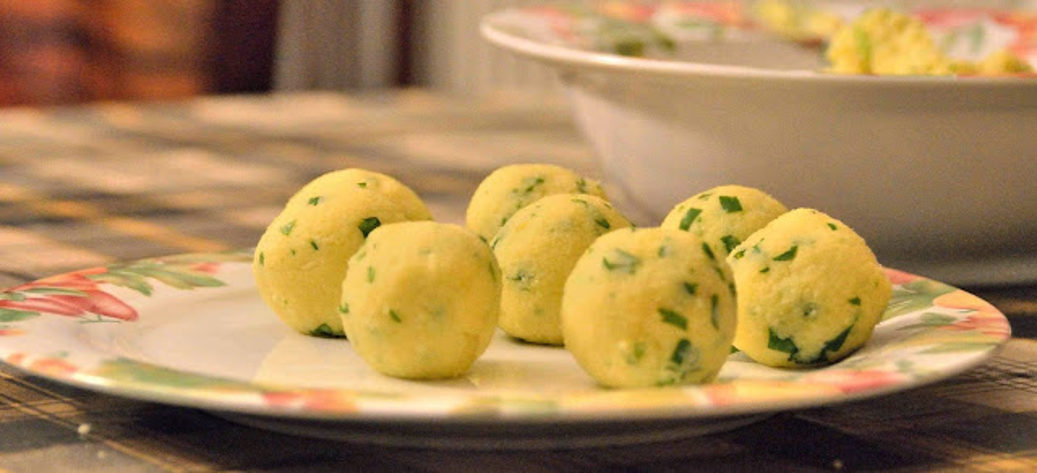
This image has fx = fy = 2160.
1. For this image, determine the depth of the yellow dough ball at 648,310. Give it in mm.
520 millimeters
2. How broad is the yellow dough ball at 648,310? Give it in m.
0.042 meters
